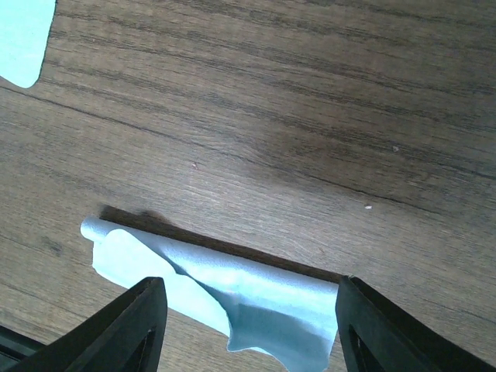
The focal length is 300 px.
1. How far must the fingertips go to be at the light blue cloth at (x=25, y=18), in meters? Roughly is fine. Answer in JSON.
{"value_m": 0.17}
